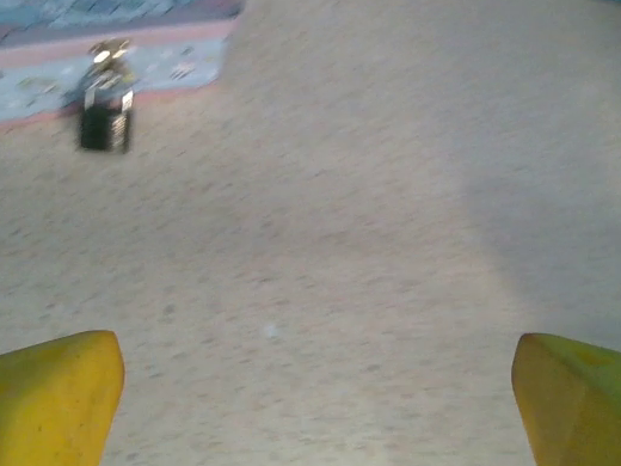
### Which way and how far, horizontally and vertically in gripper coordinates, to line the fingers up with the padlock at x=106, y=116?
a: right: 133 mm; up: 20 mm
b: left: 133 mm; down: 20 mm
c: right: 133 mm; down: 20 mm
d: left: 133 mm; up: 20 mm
b

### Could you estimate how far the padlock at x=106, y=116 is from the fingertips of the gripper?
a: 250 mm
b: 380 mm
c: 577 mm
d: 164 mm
a

